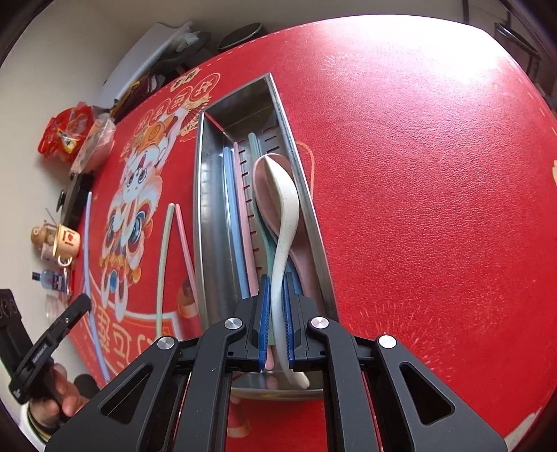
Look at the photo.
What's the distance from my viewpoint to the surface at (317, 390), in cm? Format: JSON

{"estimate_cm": 9.4}

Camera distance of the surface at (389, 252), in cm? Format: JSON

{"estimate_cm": 13.5}

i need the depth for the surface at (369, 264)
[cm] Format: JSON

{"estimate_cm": 13.9}

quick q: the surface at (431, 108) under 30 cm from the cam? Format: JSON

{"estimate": true}

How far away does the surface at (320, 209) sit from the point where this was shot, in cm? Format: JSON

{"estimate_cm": 16.6}

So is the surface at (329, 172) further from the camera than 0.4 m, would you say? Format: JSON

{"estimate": false}

